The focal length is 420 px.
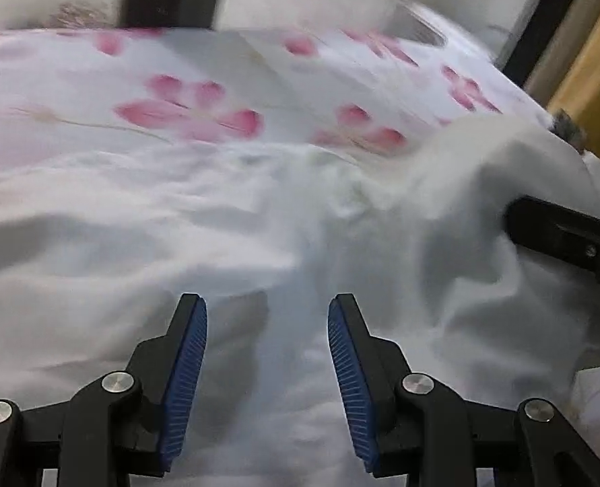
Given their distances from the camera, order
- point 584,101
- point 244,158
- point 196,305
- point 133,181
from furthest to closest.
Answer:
point 584,101, point 244,158, point 133,181, point 196,305

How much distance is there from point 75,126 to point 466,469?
0.880 ft

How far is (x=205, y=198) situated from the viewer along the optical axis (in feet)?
0.723

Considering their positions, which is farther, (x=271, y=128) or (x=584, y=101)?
(x=584, y=101)

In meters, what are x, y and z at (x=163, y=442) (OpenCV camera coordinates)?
(-0.025, 0.039, 0.070)

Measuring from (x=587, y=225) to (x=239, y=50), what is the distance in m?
0.340

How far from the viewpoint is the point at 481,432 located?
2.87 inches

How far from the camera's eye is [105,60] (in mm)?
291

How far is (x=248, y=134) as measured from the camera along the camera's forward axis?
0.282m

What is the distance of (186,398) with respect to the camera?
0.292 ft

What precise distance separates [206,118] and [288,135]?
2.40 inches

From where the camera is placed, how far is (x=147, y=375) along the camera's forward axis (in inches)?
3.27

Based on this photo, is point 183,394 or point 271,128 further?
point 271,128

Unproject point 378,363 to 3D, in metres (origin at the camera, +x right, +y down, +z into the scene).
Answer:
(0.018, 0.027, 0.090)

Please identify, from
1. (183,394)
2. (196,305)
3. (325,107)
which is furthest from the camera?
(325,107)

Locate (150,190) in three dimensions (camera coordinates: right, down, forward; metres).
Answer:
(-0.081, -0.028, 0.215)

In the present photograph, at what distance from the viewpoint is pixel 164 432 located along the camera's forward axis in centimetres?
7.2

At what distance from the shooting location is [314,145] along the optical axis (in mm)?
294

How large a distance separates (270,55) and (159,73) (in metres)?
0.124

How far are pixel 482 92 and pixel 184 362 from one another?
1.748 ft

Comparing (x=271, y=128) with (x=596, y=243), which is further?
(x=271, y=128)

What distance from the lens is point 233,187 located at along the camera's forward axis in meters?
0.233

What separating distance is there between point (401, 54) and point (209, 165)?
367 mm
